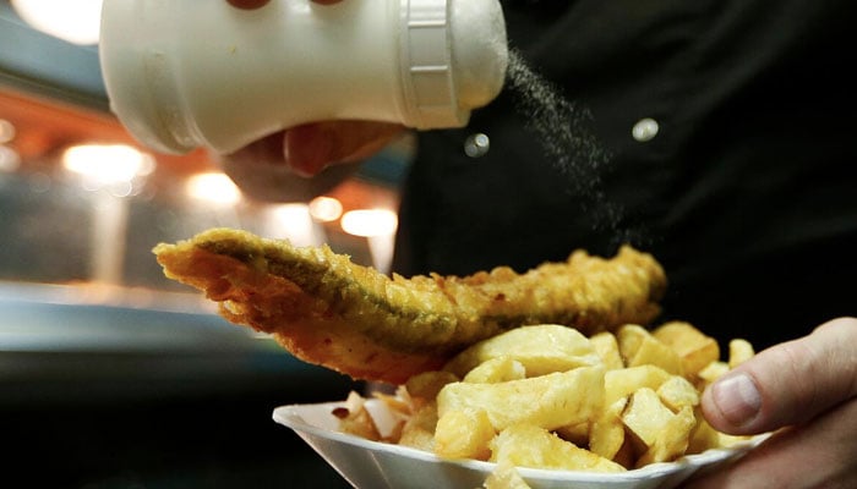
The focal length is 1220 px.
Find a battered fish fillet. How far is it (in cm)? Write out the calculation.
Location: (400, 306)
Opposite edges: (165, 273), (658, 309)
Size in the image = sqrt((658 - 165)^2 + (309 - 273)^2) = 494 px
Physical size: about 21.5 cm
Depth = focal length * physical size / size in the image = 1220 * 21.5 / 494 = 53.1 cm
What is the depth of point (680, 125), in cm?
79.0
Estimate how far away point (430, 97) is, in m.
0.567
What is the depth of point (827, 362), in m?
0.544
